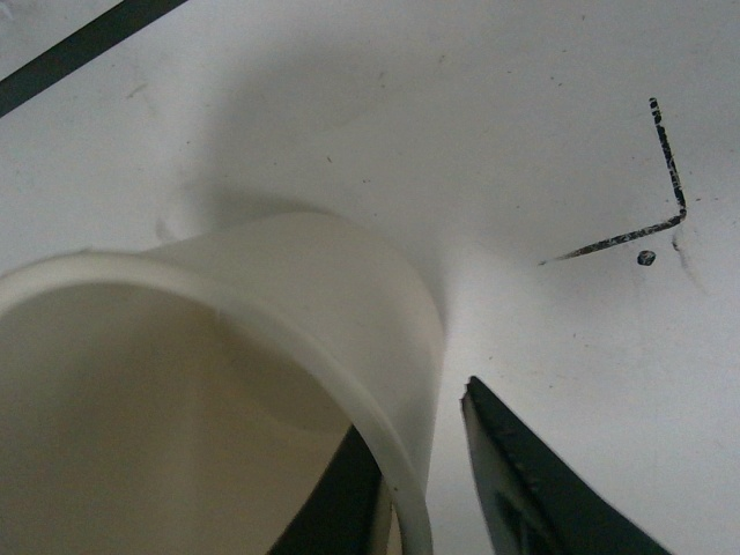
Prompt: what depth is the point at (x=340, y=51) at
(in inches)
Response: 5.7 inches.

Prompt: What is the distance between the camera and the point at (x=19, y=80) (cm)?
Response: 17.2 centimetres, roughly.

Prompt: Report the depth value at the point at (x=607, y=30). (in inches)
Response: Estimated at 4.9 inches.

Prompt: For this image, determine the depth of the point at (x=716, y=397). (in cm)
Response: Approximately 13.5 centimetres.

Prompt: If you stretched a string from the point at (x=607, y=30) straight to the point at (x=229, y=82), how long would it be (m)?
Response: About 0.116 metres apart.

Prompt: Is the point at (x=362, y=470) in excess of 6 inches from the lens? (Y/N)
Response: N.

